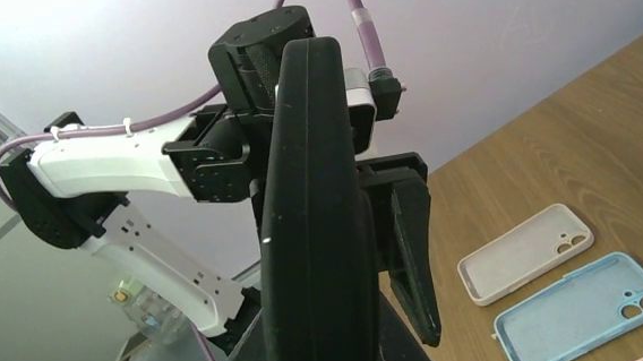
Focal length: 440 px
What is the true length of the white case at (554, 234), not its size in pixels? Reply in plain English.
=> 15.2 cm or so.
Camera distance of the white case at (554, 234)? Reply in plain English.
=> Estimated at 51.3 cm.
